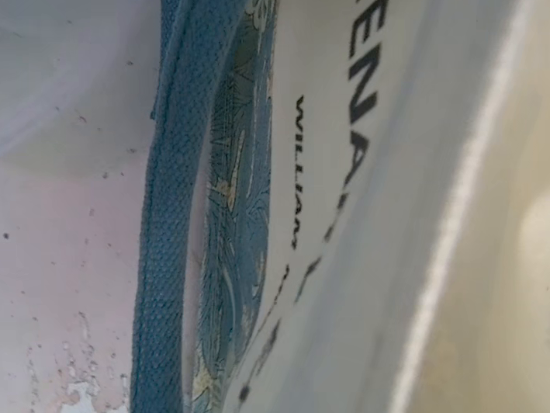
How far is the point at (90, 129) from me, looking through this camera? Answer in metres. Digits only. 0.319
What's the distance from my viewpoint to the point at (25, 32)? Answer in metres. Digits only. 0.315
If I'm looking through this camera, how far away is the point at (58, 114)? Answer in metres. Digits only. 0.318
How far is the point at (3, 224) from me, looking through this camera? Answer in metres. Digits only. 0.323
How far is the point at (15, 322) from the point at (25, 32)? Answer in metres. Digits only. 0.167
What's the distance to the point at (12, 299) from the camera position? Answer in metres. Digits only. 0.326
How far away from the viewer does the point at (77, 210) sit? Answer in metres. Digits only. 0.322
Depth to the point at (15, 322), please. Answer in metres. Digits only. 0.326
